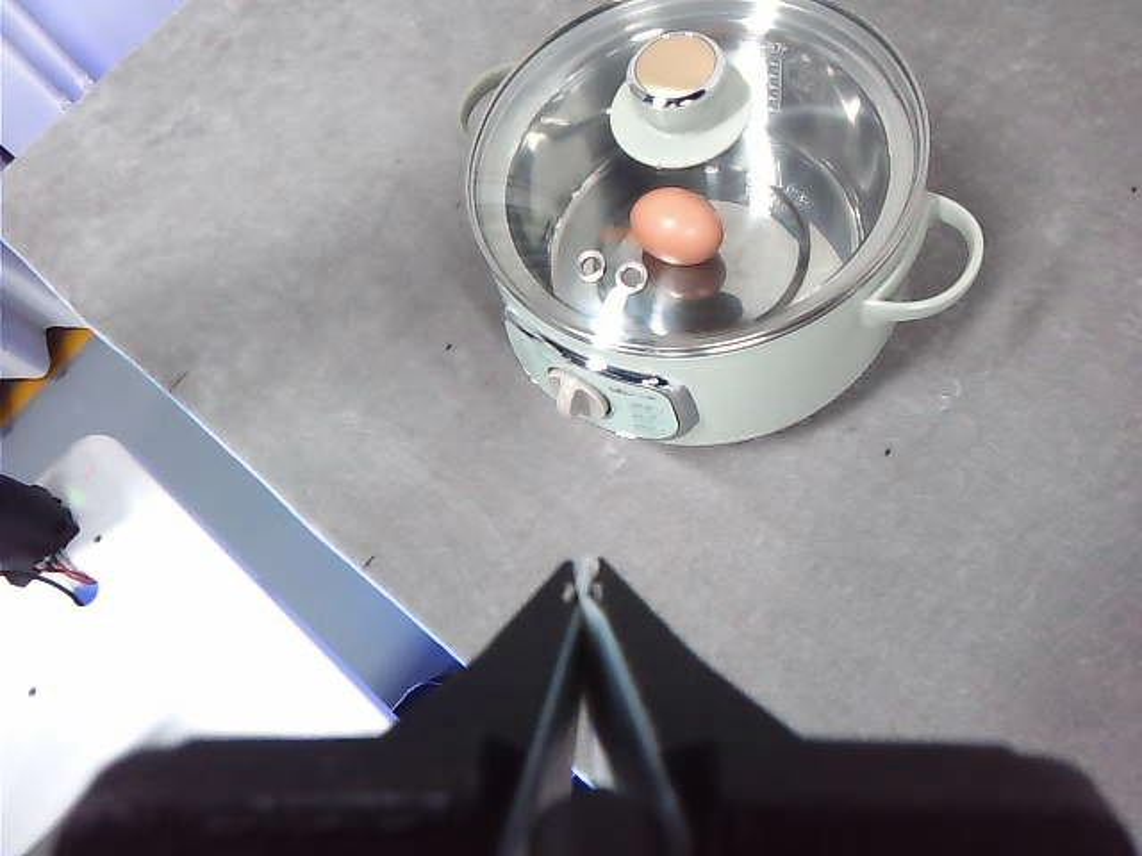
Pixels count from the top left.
Estimate the camera-relative 3D coordinates of the lid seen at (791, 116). Units: m. Axes: x right, y down, z forward.
(0.122, -0.183, 0.477)
What is the 3D position of the egg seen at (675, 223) relative to the camera, given as x, y, z in m with axes x right, y down, z forward?
(0.052, -0.117, 0.465)
Give the knob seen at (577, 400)'s coordinates in the camera frame, in m, with axes x right, y down, z forward.
(-0.004, -0.014, 0.437)
